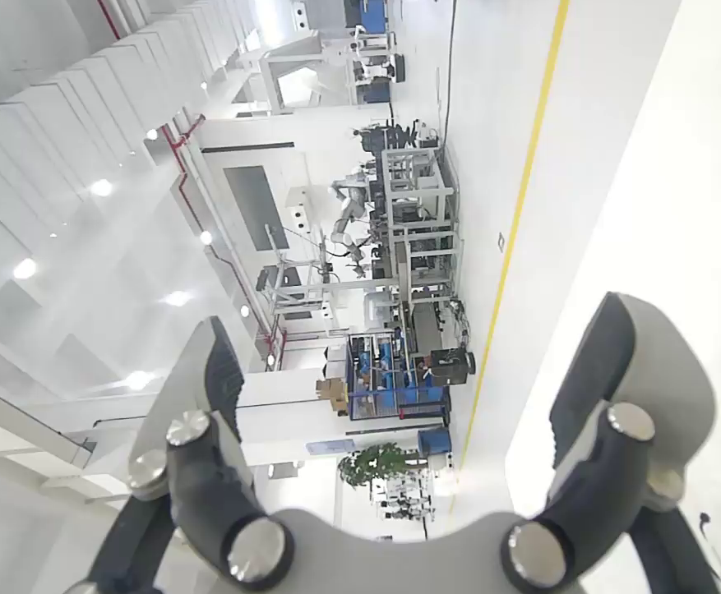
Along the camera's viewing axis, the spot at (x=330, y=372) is 630 centimetres out.
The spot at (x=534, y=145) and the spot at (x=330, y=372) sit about 504 centimetres from each other.
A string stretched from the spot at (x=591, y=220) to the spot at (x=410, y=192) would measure 273 centimetres.
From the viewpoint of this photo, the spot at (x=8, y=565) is 597 centimetres away.
